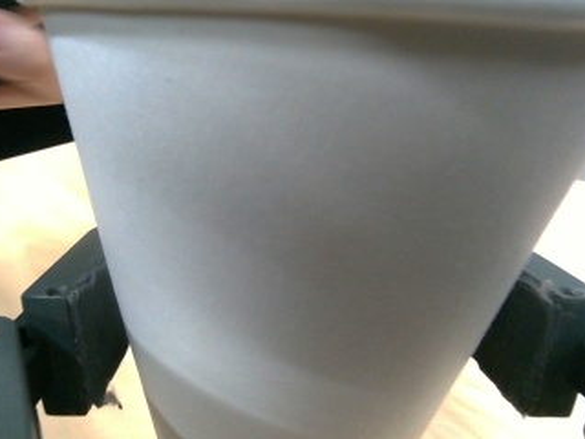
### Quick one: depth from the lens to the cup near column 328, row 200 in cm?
4.3

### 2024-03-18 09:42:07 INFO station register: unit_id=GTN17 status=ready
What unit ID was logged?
The logged unit ID is GTN17.

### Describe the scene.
A large, plain white cup fills most of the view, with its rim at the top and its sides narrowing downward. Black gripper fingers sit on either side of it, above a pale, wood-toned surface. Part of a blurry hand or arm seems to show at the upper left.

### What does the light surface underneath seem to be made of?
Light wood, or something wood-like

